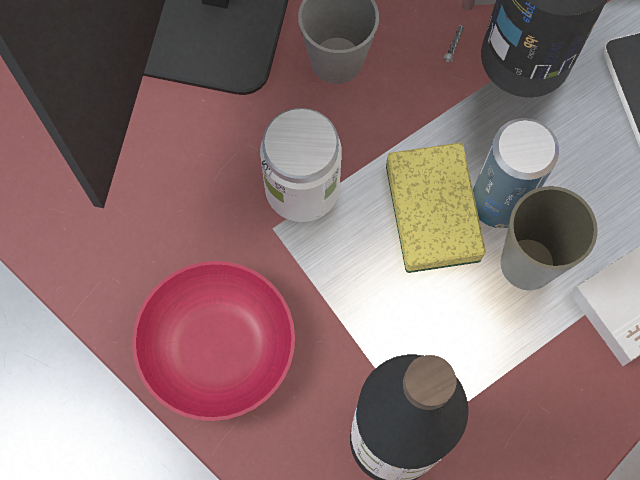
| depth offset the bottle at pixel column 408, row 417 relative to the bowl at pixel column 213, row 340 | -25 cm. |
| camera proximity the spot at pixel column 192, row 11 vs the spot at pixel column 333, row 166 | The spot at pixel column 333, row 166. |
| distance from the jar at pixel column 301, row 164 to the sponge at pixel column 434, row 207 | 14 cm. |
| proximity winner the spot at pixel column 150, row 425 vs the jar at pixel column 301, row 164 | The jar at pixel column 301, row 164. |
